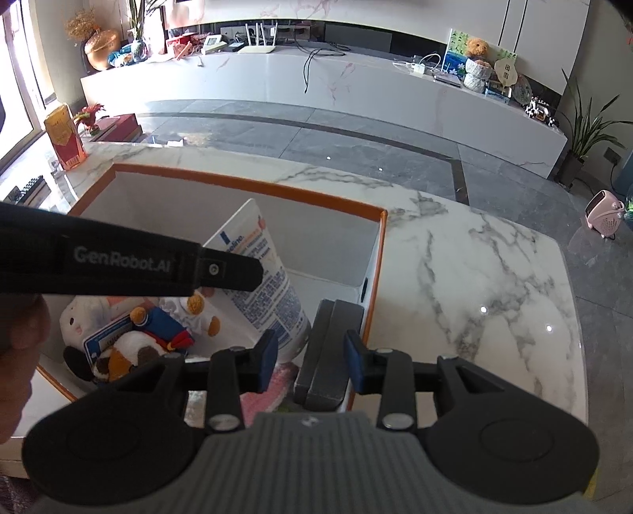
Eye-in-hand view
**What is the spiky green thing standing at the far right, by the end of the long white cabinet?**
It is a potted plant with long, pointed leaves.

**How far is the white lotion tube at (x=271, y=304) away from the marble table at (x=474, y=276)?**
approx. 28.2 centimetres

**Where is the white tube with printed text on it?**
The white tube is inside the open box, among the small toys and other items.

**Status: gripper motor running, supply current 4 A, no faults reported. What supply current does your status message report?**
My status message reports a supply current of 4 A.

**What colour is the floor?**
The floor is grey.

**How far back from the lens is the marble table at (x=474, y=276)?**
approx. 33.5 centimetres

